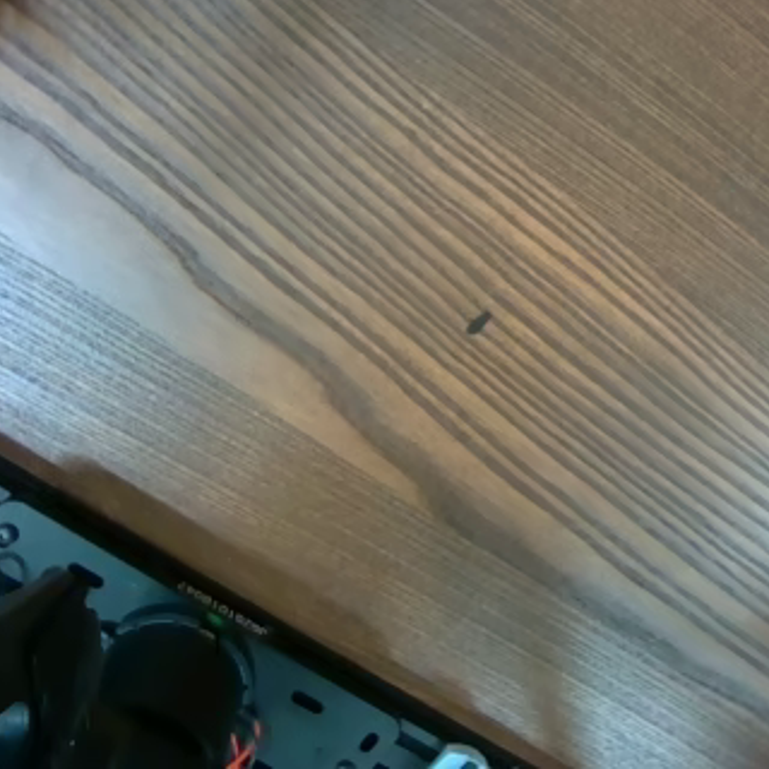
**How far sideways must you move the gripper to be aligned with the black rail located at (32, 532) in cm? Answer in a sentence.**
The arm's lateral step to align the jaws with the black rail located at (32, 532) is 18.8 centimetres to the left.

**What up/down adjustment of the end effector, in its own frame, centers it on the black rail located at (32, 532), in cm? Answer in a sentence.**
The gripper's vertical error to the black rail located at (32, 532), expressed in its own frame, is 14.1 centimetres down.

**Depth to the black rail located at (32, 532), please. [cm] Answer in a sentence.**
The black rail located at (32, 532) has a depth from the camera of 32.1 centimetres.

